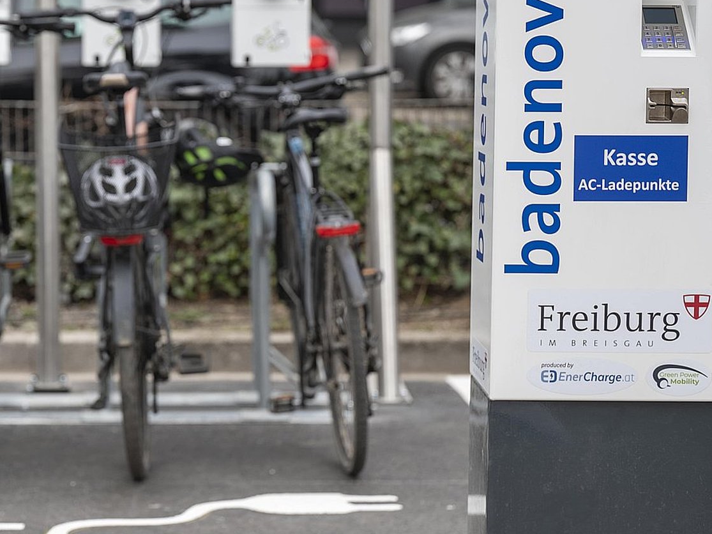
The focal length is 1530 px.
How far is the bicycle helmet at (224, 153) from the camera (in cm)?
574.6
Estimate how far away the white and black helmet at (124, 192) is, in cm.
513.3
